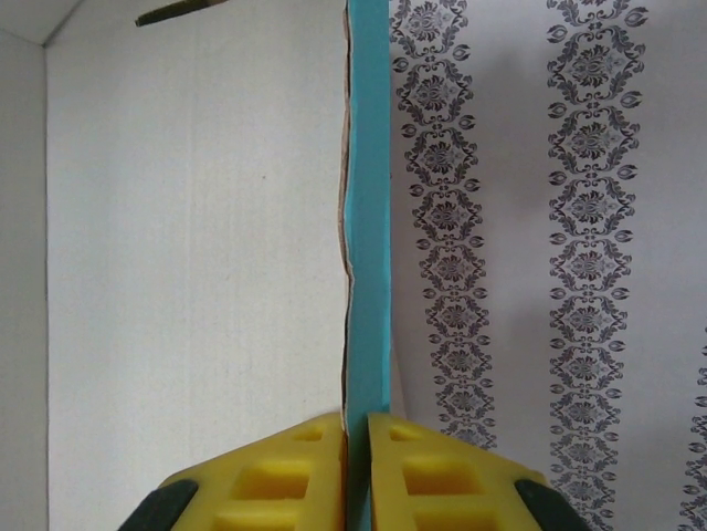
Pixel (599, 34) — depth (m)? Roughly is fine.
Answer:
0.34 m
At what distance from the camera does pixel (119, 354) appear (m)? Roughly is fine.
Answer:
0.19 m
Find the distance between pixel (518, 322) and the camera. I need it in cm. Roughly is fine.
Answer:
47 cm
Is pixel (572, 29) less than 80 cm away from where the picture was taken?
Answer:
yes
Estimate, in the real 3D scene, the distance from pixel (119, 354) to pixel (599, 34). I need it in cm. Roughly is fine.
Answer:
40 cm
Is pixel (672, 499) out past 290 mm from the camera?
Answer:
yes
